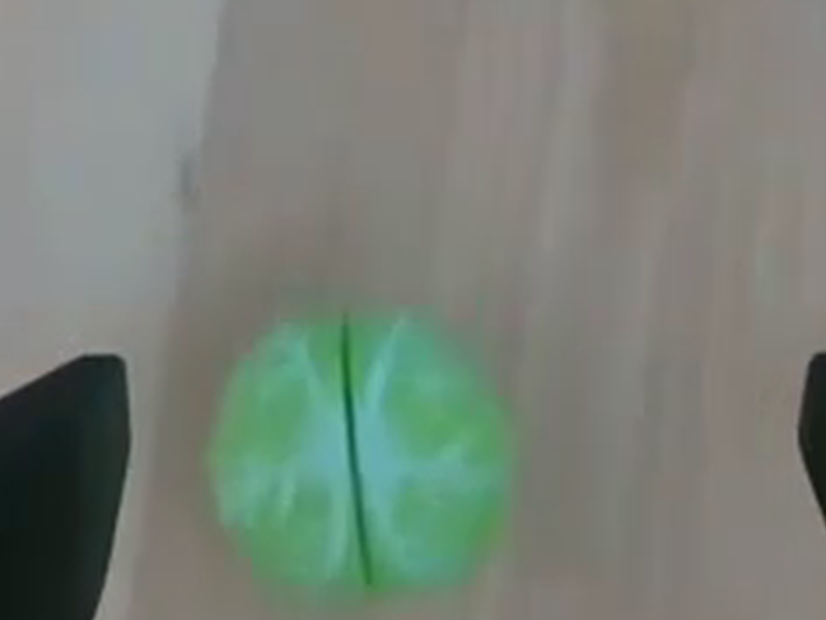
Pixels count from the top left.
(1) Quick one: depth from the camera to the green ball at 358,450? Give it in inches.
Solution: 7.4 in.
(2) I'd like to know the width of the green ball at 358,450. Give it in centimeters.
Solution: 5.3 cm.
